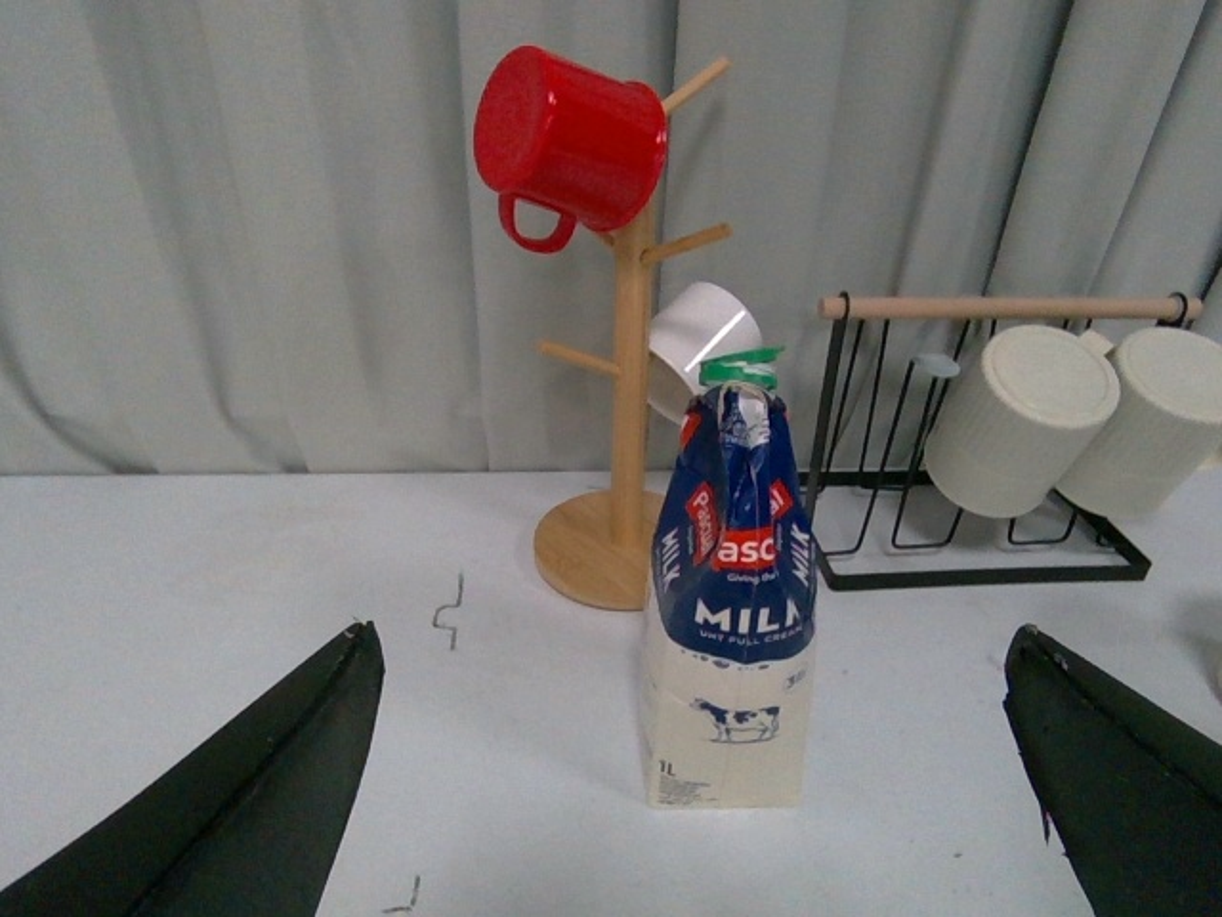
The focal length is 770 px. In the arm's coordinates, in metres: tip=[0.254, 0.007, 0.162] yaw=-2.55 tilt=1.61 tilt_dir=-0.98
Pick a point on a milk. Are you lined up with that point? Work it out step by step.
Milk: pixel (736, 612)
Going straight down, the gripper lands: below the picture
Gap right in the picture ≈ 0.042 m
Gap up in the picture ≈ 0.144 m
Picture right, in the arm's axes = (cos(yaw), sin(yaw)) = (cos(-2.55), sin(-2.55)) = (-0.830, -0.558)
Picture up, in the arm's axes = (-sin(yaw), cos(yaw)) = (0.558, -0.830)
Move = gap right × picture right + gap up × picture up = 0.042 × (-0.830, -0.558) + 0.144 × (0.558, -0.830) = (0.045, -0.143) m
New position = tip + move = (0.254, 0.007) + (0.045, -0.143) = (0.299, -0.136) m
Distance to move = √(0.045² + (-0.143)²) = 0.150 m
Lined up (within 0.02 m)? 0.150 ≥ 0.02, so no
